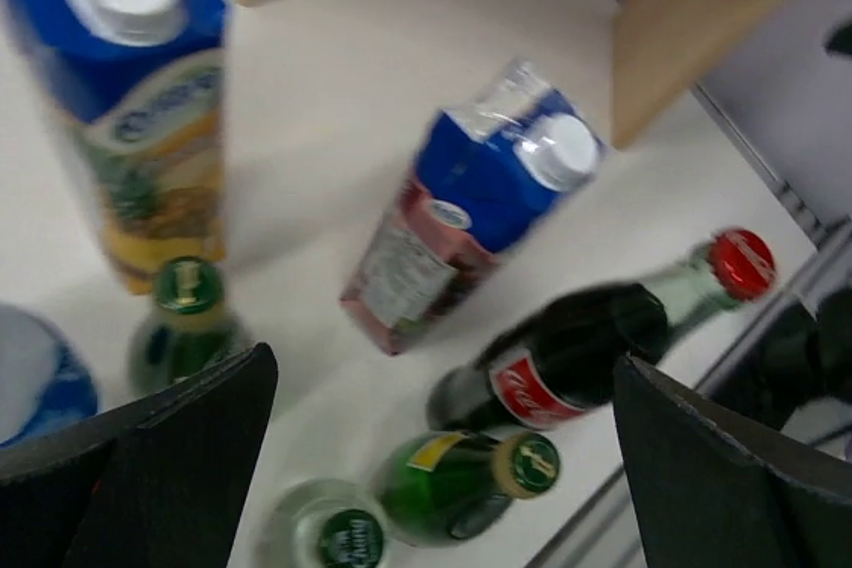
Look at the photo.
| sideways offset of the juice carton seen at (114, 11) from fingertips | 118mm left |
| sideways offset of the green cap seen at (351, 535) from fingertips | 40mm left |
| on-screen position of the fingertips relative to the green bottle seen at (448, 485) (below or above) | above |
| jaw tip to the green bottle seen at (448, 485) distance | 173mm |
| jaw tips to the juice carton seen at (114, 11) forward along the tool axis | 123mm |
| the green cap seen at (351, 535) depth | 236mm |
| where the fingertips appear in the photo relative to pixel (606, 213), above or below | below |
